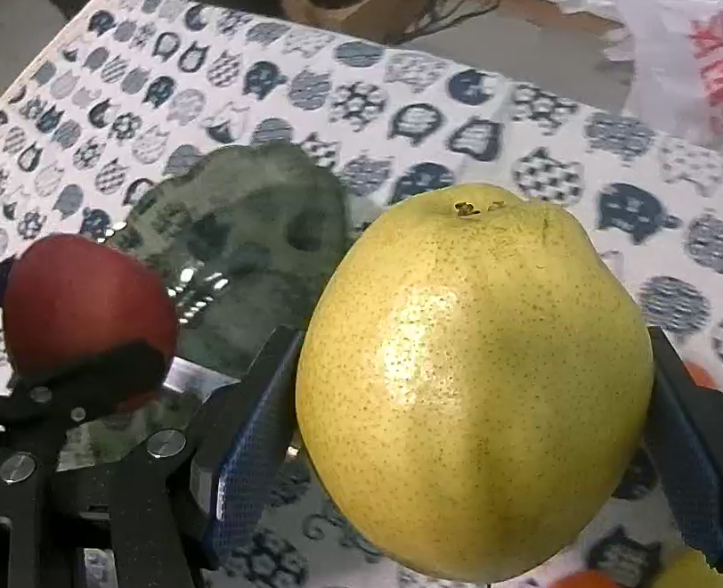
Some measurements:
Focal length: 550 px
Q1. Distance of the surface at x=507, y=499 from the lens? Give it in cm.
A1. About 7.8 cm

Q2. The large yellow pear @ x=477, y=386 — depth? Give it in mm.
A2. About 78 mm

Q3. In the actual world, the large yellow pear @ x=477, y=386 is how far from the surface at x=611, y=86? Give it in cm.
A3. About 83.5 cm

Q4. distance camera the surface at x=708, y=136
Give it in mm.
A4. About 585 mm

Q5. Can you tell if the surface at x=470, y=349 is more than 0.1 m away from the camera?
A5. No

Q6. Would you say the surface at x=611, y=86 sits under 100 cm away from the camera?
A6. Yes

